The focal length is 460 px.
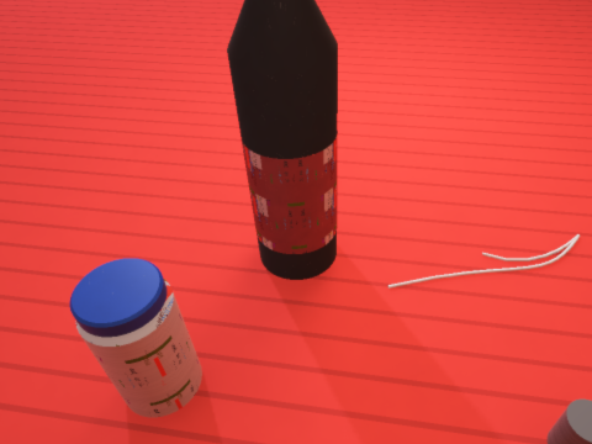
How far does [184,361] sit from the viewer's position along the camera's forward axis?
366 mm

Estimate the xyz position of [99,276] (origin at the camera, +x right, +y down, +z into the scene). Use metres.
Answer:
(-0.139, 0.039, 0.334)

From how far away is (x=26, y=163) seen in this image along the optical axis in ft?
2.270

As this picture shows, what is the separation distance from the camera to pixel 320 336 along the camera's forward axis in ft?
1.437

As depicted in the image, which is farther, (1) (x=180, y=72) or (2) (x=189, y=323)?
(1) (x=180, y=72)

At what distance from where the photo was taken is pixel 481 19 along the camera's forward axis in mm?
1053

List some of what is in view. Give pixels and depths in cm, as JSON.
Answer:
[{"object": "jar", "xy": [137, 336], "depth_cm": 31.5}, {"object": "bottle", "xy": [287, 115], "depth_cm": 36.3}, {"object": "cylinder", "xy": [581, 433], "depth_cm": 30.9}]

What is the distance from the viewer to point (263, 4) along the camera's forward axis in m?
0.331

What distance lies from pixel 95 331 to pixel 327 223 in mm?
233

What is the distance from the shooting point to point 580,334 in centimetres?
41.9

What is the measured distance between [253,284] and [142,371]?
0.572 ft

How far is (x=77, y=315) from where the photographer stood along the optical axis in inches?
12.18

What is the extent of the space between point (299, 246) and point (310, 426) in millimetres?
168

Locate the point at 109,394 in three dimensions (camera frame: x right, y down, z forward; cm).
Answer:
(-16.4, 15.1, 40.8)

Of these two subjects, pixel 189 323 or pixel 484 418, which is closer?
pixel 484 418

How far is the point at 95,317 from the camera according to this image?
307 millimetres

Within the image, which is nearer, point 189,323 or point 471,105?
point 189,323

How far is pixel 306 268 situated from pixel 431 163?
27.3cm
